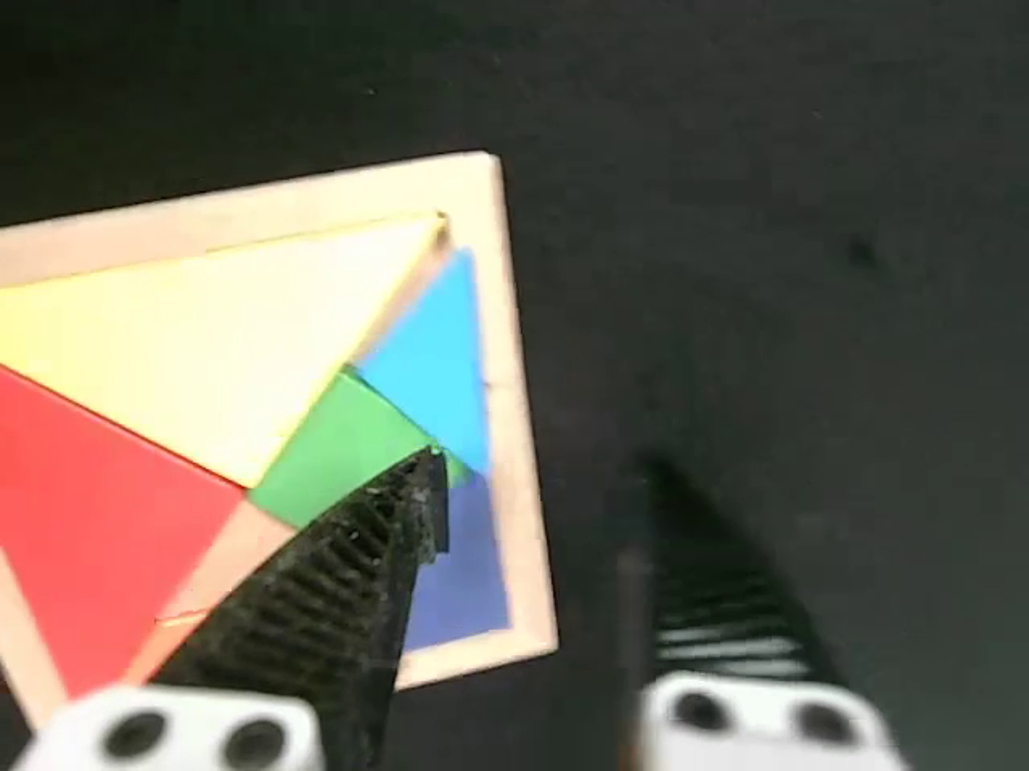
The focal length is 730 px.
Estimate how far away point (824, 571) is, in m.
0.21
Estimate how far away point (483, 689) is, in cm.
19.5
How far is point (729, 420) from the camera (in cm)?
18.6
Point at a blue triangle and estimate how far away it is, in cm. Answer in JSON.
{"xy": [423, 365], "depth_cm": 16.1}
